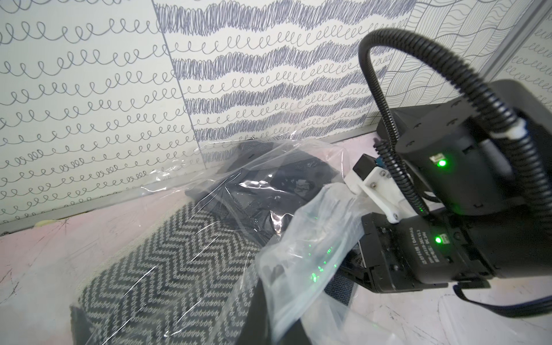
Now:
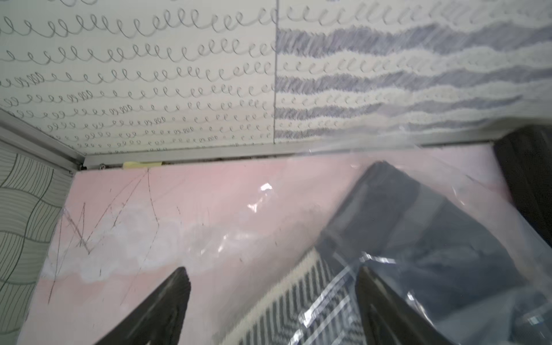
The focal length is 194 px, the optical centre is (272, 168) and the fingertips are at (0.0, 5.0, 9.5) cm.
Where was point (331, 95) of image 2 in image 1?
[238, 111]
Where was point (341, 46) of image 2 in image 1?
[228, 68]
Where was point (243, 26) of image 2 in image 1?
[141, 59]
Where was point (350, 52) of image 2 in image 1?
[236, 72]
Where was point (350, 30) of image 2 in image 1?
[228, 56]
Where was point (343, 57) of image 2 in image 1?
[233, 77]
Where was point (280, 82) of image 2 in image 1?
[190, 105]
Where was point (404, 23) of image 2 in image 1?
[264, 47]
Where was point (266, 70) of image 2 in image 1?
[173, 94]
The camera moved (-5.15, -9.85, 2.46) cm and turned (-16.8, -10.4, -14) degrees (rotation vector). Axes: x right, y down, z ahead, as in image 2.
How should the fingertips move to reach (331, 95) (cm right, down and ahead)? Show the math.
Same point in image 1: (238, 111)
Lens distortion: small
Without the rotation = (238, 111) rotated by (16.8, 10.4, 14) degrees = (296, 39)
Parallax in y = 39 - 95 = -56 px
Pixels from centre = 39 - 168 = -129 px
Depth = (focal length * move down - pixels from centre * move ahead) / parallax = (194 * (-9.85) - (-129) * 2.46) / (-56) = (-1910.9 - (-317.34)) / (-56) = -1593.56 / (-56) = 28.5 cm
Right of the camera ~ 8.6 cm
Down from the camera ~ -10.0 cm
From the fingertips = (right, down, depth) - fingertips = (8.6, -10.0, 28.5) - (0.0, 5.0, 9.5) = (8.6, -15.0, 19.0) cm
Would the fingertips close on that exact spot? no
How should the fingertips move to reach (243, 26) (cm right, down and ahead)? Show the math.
Same point in image 1: (141, 59)
Lens distortion: small
Without the rotation = (141, 59) rotated by (16.8, 10.4, 14) degrees = (201, -48)
Parallax in y = -48 - 26 = -74 px
Pixels from centre = -48 - 168 = -216 px
Depth = (focal length * move down - pixels from centre * move ahead) / parallax = (194 * (-9.85) - (-216) * 2.46) / (-74) = (-1910.9 - (-531.36)) / (-74) = -1379.54 / (-74) = 18.6 cm
Right of the camera ~ -2.9 cm
Down from the camera ~ -12.8 cm
From the fingertips = (right, down, depth) - fingertips = (-2.9, -12.8, 18.6) - (0.0, 5.0, 9.5) = (-2.9, -17.8, 9.1) cm
Would the fingertips close on that exact spot? no
